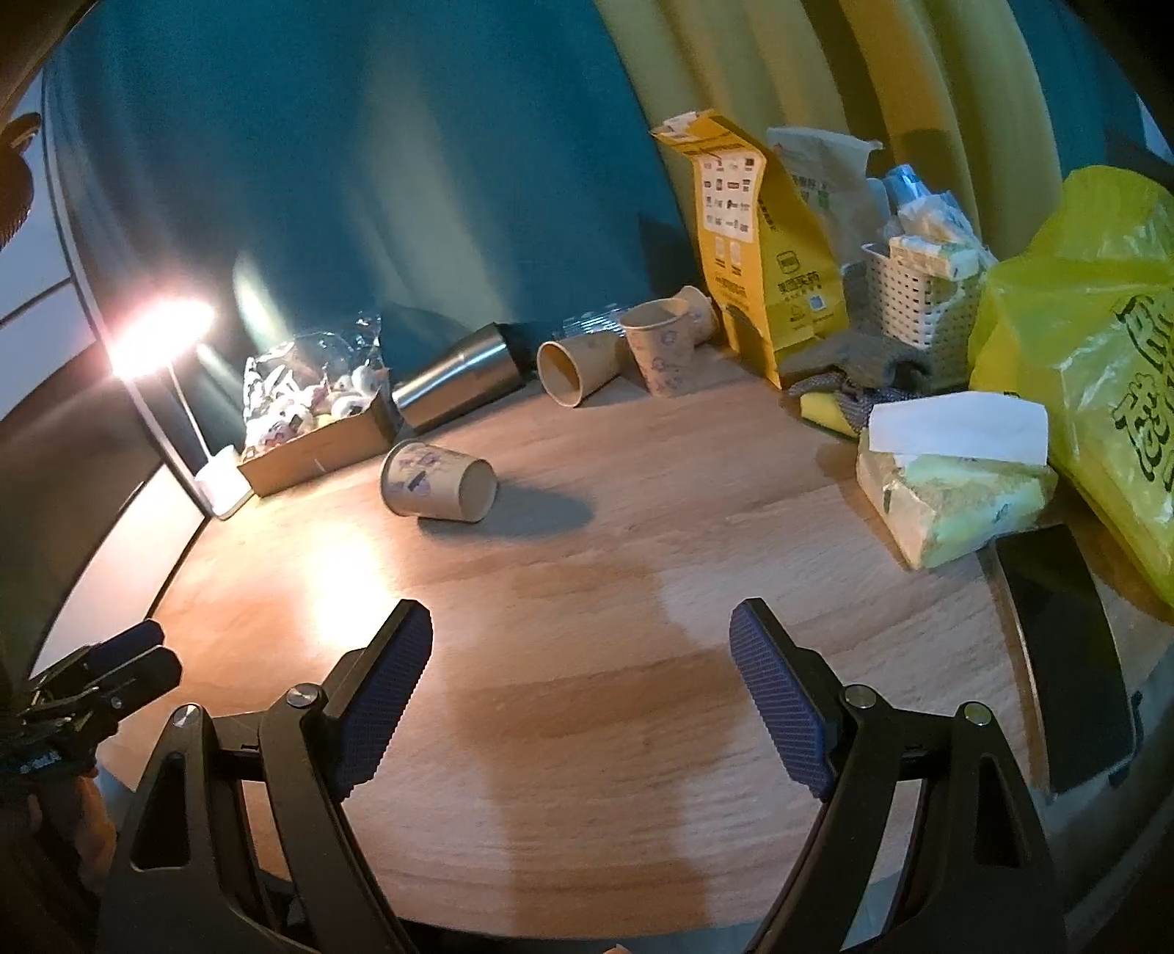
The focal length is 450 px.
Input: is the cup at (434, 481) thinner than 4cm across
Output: no
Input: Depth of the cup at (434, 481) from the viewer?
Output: Roughly 34.9cm.
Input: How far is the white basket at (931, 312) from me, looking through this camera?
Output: I'd say 26.6cm.
